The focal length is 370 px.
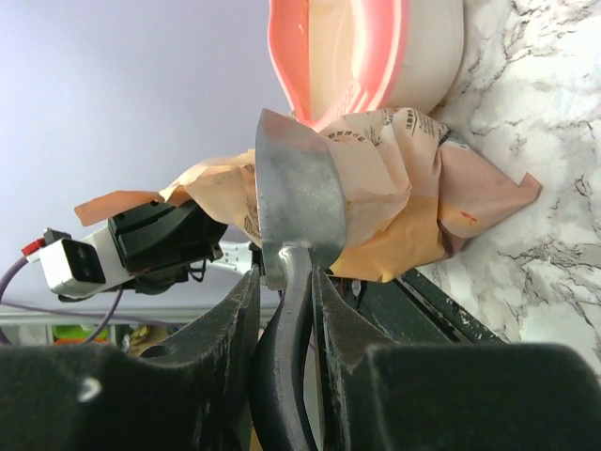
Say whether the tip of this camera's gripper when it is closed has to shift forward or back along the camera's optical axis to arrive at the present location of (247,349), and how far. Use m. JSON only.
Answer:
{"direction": "back", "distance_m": 0.043}

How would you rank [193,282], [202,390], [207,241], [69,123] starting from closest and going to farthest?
[202,390]
[207,241]
[69,123]
[193,282]

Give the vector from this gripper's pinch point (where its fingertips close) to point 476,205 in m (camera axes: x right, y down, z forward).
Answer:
(0.132, -0.036, 0.117)

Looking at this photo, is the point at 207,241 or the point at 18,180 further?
the point at 18,180

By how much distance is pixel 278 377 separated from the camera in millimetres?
99

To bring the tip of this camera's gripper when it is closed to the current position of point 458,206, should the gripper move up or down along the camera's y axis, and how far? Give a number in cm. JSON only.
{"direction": "up", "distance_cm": 3.5}

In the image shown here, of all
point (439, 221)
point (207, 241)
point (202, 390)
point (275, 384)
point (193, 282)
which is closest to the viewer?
point (202, 390)

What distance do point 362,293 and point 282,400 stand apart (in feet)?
1.510

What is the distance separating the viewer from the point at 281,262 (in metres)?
0.152

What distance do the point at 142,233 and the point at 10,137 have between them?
1.979ft

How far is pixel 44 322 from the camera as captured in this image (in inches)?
32.42

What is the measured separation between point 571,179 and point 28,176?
35.10 inches

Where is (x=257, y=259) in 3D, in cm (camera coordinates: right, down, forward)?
(-7.4, 5.3, 60.5)

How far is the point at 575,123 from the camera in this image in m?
0.225

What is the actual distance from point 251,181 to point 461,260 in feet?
0.661

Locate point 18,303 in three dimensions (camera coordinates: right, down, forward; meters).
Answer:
(-0.637, 0.171, 0.814)

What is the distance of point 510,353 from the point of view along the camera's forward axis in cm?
3.3

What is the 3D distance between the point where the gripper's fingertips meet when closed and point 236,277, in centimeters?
76.6

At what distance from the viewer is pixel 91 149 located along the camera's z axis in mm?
749

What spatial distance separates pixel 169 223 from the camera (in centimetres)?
32.9

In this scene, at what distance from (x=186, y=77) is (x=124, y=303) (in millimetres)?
520

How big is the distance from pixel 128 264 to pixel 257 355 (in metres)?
0.263

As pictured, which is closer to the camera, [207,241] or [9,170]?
[207,241]

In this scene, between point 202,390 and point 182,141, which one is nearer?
point 202,390

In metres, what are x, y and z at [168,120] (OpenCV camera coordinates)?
(-0.279, -0.221, 0.762)

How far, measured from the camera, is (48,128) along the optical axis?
0.722 meters

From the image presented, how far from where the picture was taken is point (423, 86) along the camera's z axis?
1.055 feet
